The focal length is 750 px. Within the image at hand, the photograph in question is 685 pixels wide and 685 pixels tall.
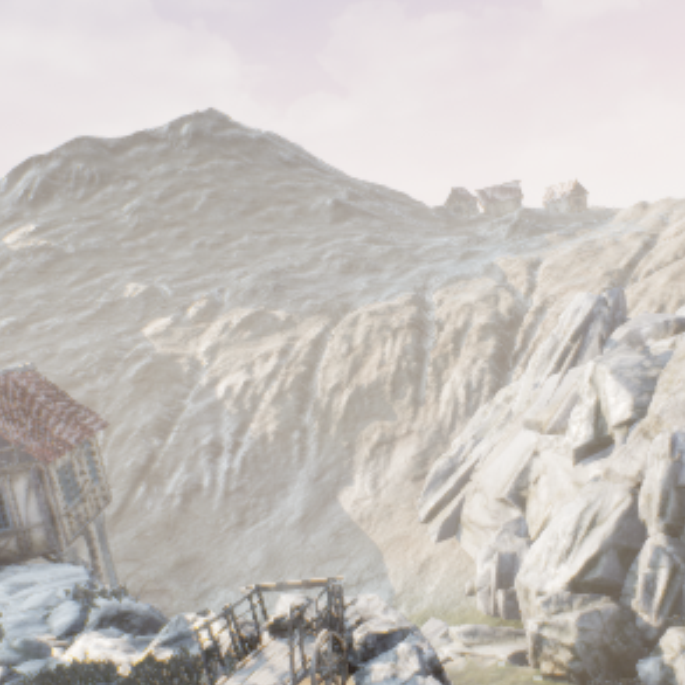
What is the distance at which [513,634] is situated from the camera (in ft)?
97.6

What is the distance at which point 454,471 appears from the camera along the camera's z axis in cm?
4467

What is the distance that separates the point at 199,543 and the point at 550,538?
24222mm

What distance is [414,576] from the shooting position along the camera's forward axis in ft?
125

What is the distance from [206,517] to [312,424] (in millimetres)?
10684

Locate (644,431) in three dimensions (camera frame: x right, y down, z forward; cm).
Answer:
(1308, 388, 3108)

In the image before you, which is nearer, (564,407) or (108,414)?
(564,407)

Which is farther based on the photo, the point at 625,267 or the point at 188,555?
the point at 625,267

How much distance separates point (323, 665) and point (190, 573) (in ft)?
116

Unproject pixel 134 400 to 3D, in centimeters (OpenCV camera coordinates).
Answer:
(-1676, 493, 6333)

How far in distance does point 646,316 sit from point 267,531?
84.8ft

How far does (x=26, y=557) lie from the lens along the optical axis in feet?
82.9

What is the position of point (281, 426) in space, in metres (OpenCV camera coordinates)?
(-4.21, 6.29, 55.54)

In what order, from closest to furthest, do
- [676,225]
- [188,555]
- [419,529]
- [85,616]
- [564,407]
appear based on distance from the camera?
1. [85,616]
2. [564,407]
3. [419,529]
4. [188,555]
5. [676,225]

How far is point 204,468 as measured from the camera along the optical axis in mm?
52975

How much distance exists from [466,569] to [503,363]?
20.9 m

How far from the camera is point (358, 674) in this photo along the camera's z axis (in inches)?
487

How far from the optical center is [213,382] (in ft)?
210

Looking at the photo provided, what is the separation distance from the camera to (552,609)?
87.5 feet

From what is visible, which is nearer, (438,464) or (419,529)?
(419,529)

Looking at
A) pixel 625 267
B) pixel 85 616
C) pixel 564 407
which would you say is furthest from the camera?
pixel 625 267

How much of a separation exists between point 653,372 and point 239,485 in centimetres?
2868

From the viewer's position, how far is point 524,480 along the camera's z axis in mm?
37224
